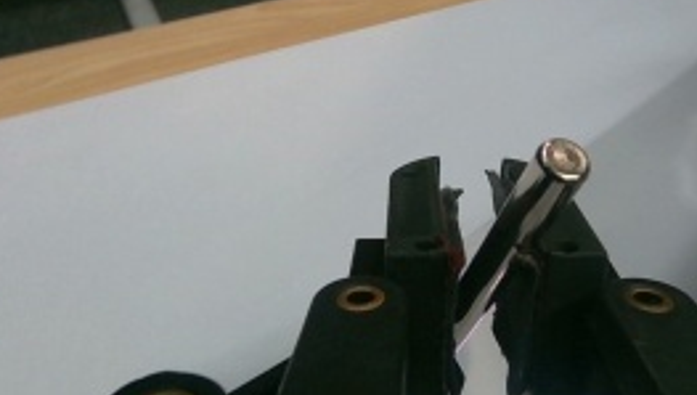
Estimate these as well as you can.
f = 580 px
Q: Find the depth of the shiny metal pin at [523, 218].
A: roughly 3.2in
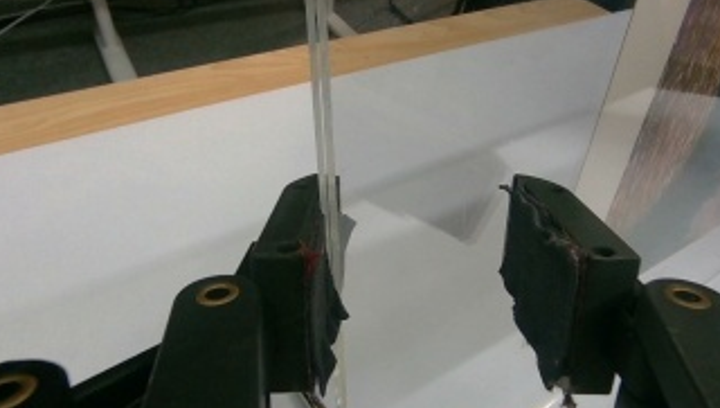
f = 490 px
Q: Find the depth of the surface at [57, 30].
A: roughly 65.4in
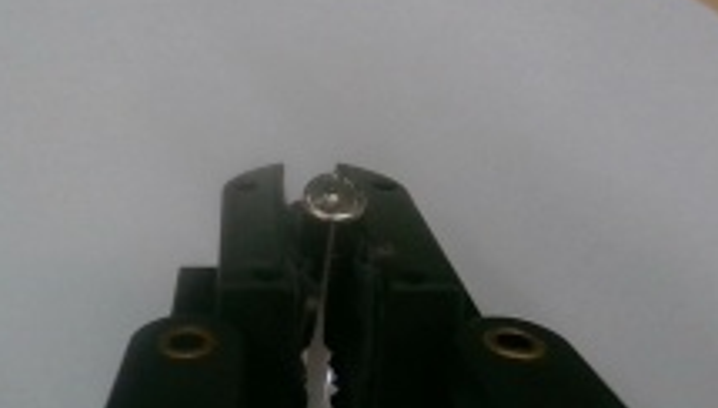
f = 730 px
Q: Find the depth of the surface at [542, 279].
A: roughly 5.8in
